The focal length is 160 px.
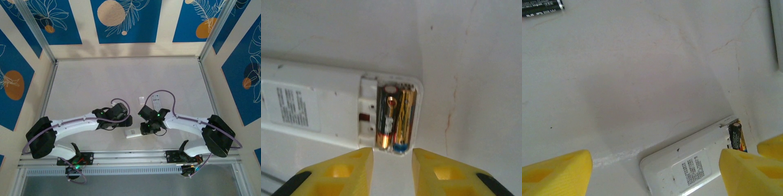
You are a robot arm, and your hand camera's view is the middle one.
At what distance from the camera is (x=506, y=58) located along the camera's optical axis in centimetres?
8.3

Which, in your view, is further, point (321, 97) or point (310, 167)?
point (321, 97)

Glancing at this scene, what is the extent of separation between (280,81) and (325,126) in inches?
1.56

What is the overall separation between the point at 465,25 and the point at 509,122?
6.1 cm

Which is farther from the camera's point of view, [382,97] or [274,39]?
[274,39]

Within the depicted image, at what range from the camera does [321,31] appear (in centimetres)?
10.1

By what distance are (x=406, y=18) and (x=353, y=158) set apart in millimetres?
78

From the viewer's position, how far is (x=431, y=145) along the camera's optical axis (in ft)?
0.361

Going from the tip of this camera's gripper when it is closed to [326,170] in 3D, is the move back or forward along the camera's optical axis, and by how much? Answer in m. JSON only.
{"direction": "back", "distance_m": 0.028}

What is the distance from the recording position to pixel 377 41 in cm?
9.5

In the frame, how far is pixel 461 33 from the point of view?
8.4 cm

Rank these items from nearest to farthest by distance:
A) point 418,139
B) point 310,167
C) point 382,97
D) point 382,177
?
point 310,167
point 382,97
point 418,139
point 382,177

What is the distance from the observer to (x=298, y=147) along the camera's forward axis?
142mm

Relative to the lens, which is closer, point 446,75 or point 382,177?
point 446,75

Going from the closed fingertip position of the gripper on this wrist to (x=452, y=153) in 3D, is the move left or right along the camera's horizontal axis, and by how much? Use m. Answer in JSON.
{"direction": "right", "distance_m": 0.041}

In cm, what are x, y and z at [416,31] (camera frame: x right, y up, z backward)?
(1.5, 3.7, -8.9)

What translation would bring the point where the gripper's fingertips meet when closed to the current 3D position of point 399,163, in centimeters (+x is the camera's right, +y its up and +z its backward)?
(0.6, -1.6, -2.8)

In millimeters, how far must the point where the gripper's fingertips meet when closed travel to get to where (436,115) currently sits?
37

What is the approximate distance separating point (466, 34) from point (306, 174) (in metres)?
0.098

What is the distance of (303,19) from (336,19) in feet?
0.076

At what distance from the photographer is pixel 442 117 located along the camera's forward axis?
10.2 cm

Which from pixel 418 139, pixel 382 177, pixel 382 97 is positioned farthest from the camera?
pixel 382 177

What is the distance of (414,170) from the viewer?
0.287 feet

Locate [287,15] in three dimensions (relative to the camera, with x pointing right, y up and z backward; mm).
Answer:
(-67, 54, -103)

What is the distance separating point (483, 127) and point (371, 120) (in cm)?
6.9

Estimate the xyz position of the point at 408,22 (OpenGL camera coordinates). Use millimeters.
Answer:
(10, 42, -88)

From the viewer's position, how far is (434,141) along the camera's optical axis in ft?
0.356
